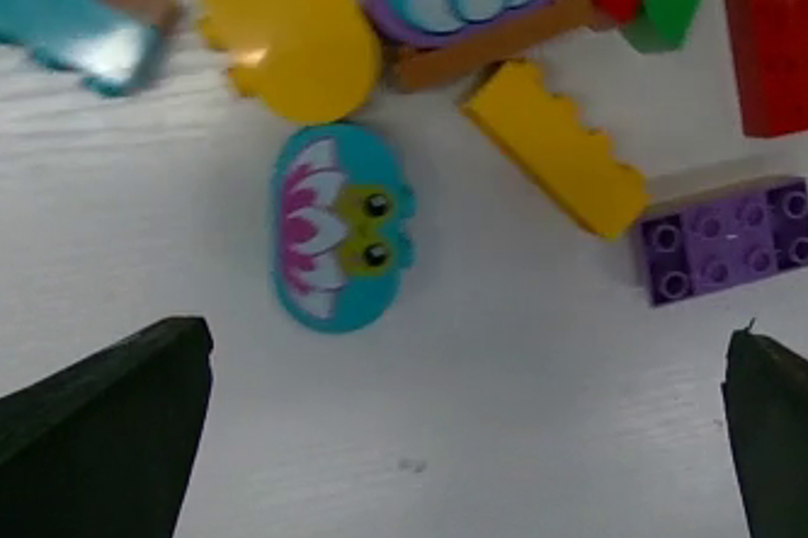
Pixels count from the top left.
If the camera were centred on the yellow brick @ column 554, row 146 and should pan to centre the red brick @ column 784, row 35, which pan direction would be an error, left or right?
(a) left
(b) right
a
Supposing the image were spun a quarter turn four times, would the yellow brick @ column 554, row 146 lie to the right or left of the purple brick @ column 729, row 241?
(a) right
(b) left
b
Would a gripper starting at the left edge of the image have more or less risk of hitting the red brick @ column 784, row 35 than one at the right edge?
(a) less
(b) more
a
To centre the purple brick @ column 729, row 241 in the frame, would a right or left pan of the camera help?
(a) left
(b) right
b
